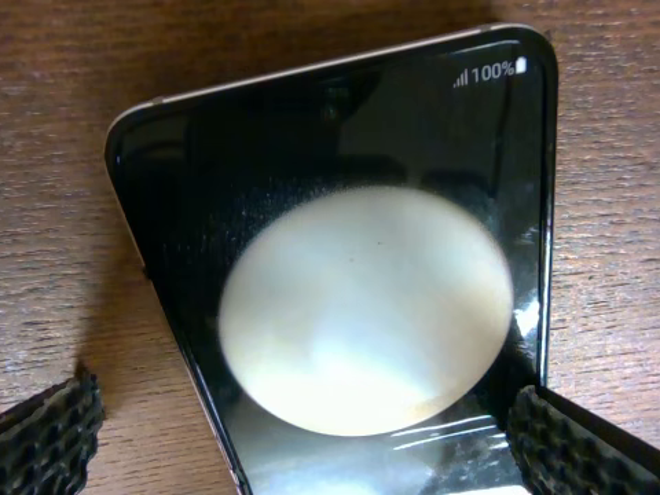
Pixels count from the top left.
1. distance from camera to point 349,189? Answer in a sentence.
The distance between the lens and point 349,189 is 7.4 centimeters.
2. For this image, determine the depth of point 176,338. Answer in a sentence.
From the viewpoint of this photo, point 176,338 is 8.5 centimeters away.
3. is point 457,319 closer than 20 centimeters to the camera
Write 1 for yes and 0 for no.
1
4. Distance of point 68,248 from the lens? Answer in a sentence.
Relative to the camera, point 68,248 sits at a depth of 8.1 centimeters.
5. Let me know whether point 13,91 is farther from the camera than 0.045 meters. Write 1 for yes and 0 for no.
1
